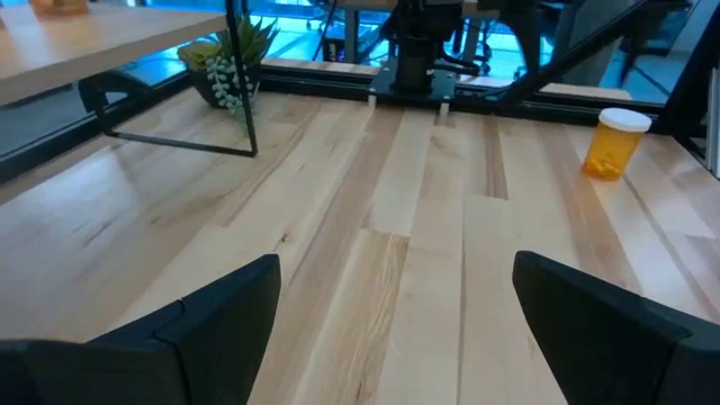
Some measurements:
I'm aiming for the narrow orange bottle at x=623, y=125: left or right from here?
Right
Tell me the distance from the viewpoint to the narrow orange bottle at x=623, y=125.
14.2 in
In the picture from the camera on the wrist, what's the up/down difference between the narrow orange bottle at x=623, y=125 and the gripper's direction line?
0.3 in up
